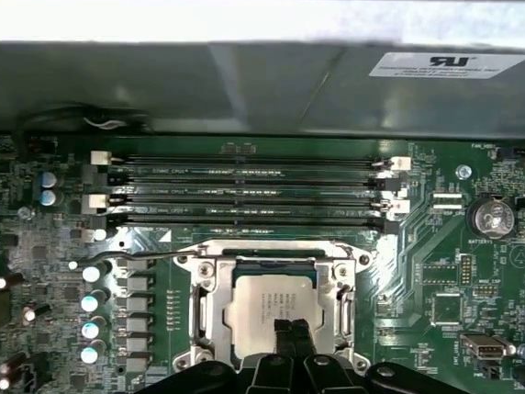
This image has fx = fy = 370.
The estimated width of the coin battery at (493,217) is 0.9 in.
The direct distance between the cpu cover at (209,305) and the coin battery at (493,217) works out to 6.0 in.
The coin battery at (493,217) has a depth from the camera of 7.3 in.
